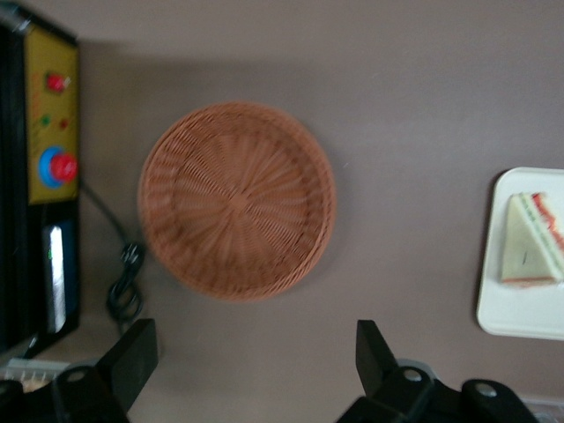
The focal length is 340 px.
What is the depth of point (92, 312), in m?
0.60
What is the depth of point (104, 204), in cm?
57.3
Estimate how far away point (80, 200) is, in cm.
57.5
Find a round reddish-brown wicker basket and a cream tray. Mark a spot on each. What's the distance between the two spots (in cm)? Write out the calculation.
Round reddish-brown wicker basket: at (235, 202), depth: about 54.7 cm
Cream tray: at (521, 313), depth: about 54.3 cm
Difference across the image: about 49.0 cm
Depth difference = 54.7 - 54.3 = 0.4 cm
Straight-line distance = sqrt(difference across the image^2 + depth difference^2) = sqrt(49.0^2 + 0.4^2) = 49.0 cm
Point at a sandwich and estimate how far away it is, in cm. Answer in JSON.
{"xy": [532, 242], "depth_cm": 52.4}
